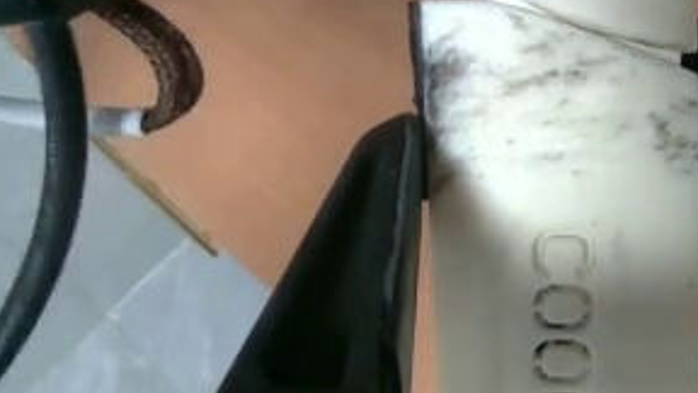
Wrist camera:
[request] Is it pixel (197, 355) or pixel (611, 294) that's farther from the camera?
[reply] pixel (197, 355)
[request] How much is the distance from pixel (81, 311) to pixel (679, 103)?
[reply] 143.2 cm
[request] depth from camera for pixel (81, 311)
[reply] 144.3 cm
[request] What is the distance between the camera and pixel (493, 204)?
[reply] 11.7 cm
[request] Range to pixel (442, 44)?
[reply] 11.8 cm
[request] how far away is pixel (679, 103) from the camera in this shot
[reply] 11.0 cm
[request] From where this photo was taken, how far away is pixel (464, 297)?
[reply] 12.3 cm
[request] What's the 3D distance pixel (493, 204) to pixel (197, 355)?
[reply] 139.3 cm
